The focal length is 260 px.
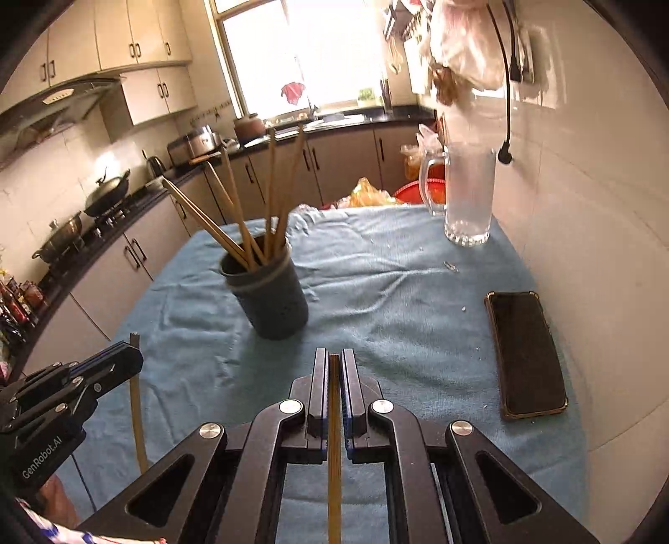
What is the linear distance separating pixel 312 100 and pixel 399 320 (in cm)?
186.9

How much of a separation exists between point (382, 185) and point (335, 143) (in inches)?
14.00

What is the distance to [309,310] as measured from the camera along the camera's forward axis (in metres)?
0.328

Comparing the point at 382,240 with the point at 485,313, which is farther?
the point at 382,240

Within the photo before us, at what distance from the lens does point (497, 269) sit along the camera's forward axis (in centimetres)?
31.2

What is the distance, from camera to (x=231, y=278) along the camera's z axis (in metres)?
0.246

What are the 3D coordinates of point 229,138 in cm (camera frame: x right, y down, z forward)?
(-82.2, -122.7, 171.8)

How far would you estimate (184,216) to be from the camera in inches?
50.40

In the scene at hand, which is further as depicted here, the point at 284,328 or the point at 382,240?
the point at 382,240

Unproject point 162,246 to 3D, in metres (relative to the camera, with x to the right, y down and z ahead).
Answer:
(-0.879, -0.225, 1.127)

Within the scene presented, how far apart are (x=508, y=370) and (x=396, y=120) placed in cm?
130.0

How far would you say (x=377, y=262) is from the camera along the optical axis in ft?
1.225

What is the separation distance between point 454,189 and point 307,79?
1.823 meters

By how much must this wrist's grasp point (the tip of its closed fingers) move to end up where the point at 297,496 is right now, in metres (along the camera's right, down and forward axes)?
(-0.029, 0.141, 0.037)

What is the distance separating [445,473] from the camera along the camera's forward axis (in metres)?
0.056

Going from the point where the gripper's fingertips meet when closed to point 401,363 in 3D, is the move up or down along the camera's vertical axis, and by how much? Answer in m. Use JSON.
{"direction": "down", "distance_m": 0.039}

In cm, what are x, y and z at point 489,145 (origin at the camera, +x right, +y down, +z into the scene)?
(44.9, -40.3, 53.5)

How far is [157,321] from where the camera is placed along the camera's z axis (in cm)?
37.4

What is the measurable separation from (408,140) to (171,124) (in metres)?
1.950

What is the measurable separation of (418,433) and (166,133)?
8.031ft

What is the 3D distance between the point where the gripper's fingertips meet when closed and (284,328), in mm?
173

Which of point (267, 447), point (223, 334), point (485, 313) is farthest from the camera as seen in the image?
point (223, 334)

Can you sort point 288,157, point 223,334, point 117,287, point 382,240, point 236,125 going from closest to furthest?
point 223,334 → point 382,240 → point 117,287 → point 288,157 → point 236,125

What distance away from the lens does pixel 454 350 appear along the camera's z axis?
0.244 meters

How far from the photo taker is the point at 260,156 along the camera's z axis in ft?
4.338

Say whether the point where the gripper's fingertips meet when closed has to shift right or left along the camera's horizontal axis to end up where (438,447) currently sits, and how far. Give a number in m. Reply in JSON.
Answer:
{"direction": "right", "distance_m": 0.032}

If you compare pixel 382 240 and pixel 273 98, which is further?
pixel 273 98
